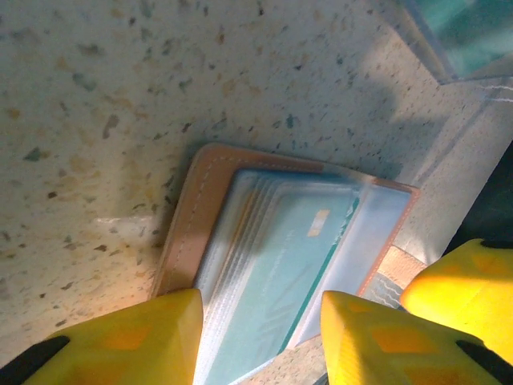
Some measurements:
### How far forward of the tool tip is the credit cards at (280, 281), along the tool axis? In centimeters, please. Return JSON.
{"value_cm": 2.1}

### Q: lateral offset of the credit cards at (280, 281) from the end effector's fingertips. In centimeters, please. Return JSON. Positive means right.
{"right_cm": 0.7}

